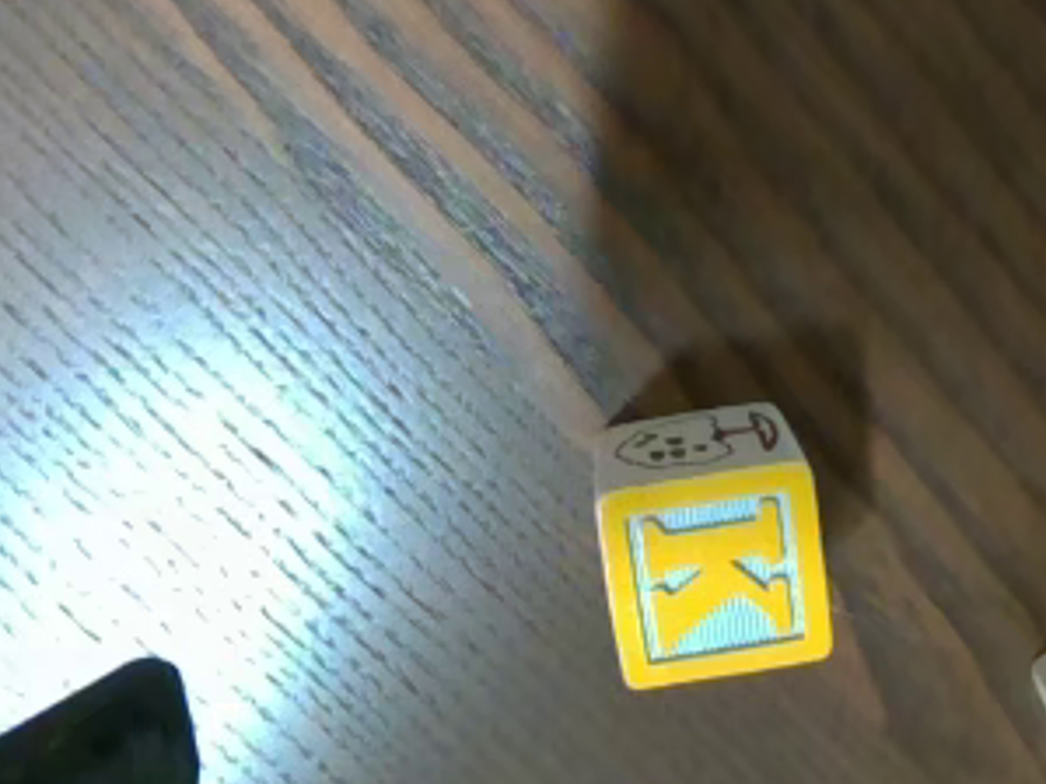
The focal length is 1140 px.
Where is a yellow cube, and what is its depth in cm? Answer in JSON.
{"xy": [708, 512], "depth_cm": 15.4}
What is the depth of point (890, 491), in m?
0.187
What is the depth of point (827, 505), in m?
0.187
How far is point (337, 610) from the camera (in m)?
0.185
